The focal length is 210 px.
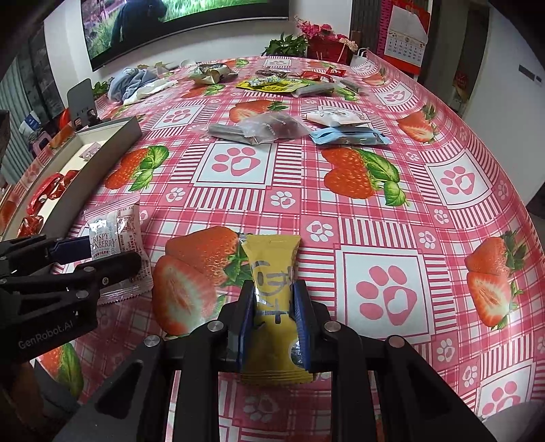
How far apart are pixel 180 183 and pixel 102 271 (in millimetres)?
114

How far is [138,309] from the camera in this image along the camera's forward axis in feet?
0.386

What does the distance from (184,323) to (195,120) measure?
26.6cm

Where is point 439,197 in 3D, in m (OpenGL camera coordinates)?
(0.174, 0.037, -0.170)

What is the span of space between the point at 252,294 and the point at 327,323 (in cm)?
4.0

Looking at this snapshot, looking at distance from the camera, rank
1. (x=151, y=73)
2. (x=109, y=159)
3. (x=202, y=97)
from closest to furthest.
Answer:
(x=109, y=159) → (x=202, y=97) → (x=151, y=73)

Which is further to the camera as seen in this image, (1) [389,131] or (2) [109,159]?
(1) [389,131]

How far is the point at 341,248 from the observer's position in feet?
0.472

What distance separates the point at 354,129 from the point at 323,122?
0.120 ft

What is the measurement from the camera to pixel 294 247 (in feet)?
0.428

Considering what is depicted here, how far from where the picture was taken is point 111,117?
0.330 m

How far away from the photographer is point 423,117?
0.231m

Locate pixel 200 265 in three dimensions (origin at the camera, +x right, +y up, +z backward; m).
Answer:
(-0.051, -0.022, -0.137)

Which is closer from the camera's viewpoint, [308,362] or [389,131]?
[308,362]

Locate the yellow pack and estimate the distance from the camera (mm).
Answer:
(273, 299), 105 mm

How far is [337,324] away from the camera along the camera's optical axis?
7.7 centimetres

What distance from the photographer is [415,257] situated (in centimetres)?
13.8

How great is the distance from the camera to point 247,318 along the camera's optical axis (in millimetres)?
83
